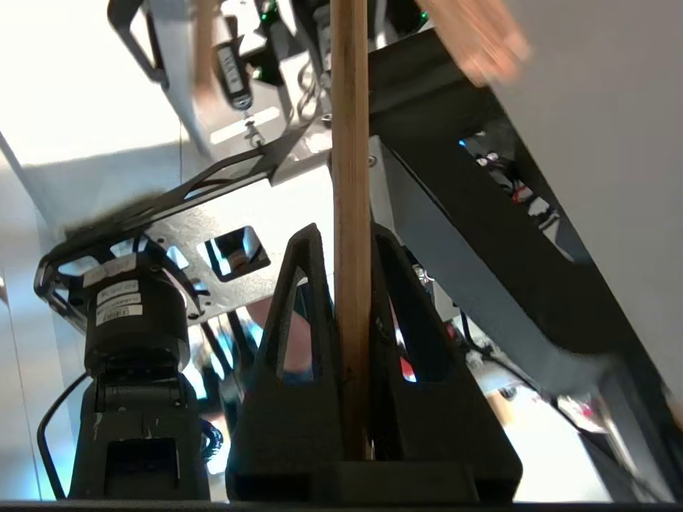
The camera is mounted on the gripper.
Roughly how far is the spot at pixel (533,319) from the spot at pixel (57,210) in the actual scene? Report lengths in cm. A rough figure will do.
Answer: Straight line: 110 centimetres.
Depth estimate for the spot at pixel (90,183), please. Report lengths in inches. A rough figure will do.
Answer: It's about 40 inches away.
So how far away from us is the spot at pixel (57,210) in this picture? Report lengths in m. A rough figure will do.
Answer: About 1.03 metres.
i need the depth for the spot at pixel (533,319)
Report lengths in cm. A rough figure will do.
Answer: I'd say 26 centimetres.
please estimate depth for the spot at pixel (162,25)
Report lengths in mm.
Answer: Depth: 520 millimetres.
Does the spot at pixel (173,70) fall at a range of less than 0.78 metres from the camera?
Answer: yes
